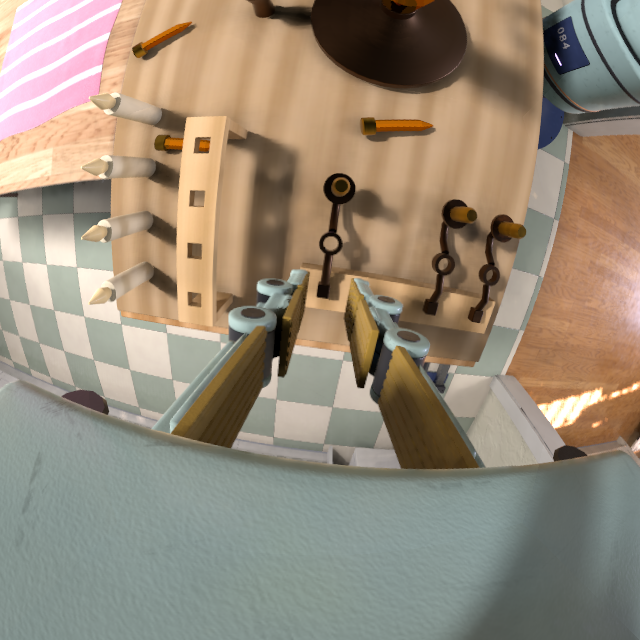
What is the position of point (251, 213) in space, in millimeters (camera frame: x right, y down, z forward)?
(-69, -107, 284)

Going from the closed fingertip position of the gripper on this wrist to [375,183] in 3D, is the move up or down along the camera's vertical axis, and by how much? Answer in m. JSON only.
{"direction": "up", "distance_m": 0.124}

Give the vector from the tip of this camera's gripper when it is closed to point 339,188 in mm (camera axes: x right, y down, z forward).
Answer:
(10, -90, 12)

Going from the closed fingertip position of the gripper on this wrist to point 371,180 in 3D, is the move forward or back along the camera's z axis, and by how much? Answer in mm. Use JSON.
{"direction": "forward", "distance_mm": 67}

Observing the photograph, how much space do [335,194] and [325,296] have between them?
0.096 m

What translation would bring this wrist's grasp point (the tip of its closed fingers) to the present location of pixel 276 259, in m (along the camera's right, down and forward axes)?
(-0.050, -0.053, 0.104)

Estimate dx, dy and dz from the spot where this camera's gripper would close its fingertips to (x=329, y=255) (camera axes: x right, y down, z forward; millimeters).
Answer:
(4, -49, 65)

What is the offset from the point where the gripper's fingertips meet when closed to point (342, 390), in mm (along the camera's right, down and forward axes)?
(111, 371, 1306)

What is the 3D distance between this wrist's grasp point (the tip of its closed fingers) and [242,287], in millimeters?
150

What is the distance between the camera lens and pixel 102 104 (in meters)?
0.155

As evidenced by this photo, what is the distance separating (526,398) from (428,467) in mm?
1608

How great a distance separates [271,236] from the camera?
0.964ft

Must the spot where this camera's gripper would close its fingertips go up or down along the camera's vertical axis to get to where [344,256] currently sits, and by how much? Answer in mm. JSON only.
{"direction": "up", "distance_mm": 55}

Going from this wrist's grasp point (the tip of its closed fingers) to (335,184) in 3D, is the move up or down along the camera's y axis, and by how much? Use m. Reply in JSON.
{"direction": "up", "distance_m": 0.093}

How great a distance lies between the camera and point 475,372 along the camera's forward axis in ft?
4.746

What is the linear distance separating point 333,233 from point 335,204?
0.103 feet

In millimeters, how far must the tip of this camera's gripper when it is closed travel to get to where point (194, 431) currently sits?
145

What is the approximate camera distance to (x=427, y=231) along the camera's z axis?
0.286 metres

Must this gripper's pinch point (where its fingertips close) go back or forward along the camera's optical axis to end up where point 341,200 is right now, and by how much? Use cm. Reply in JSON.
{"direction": "forward", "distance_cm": 4.5}

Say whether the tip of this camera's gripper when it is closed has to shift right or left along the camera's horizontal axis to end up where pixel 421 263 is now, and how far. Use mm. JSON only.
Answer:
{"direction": "right", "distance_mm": 102}
